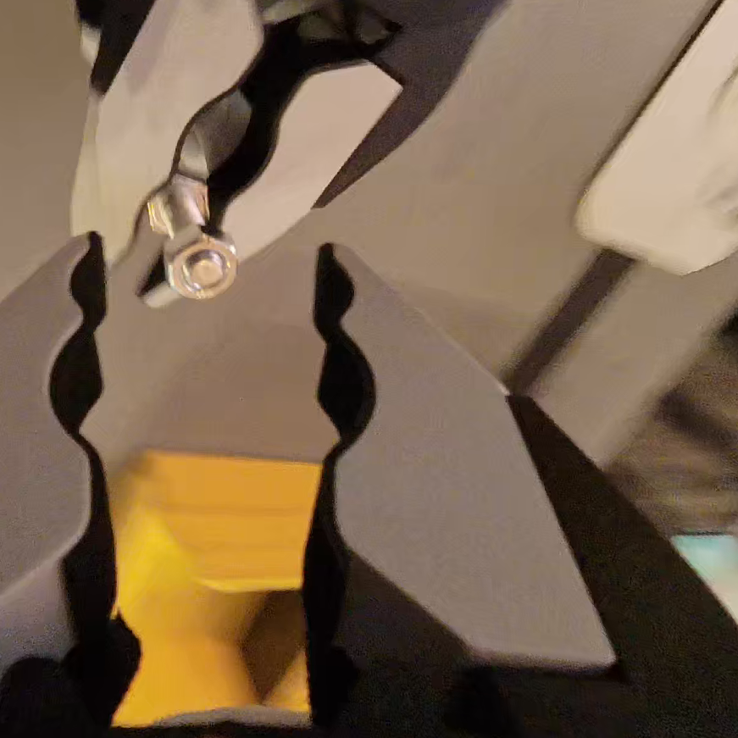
- the spot at (357, 552) distance to camera (centimetres): 7
- the spot at (676, 303) distance to camera (centimetres): 57
- the nut near (198, 269) distance to camera (centimetres): 15
- the spot at (34, 576) distance to camera (centimetres): 6
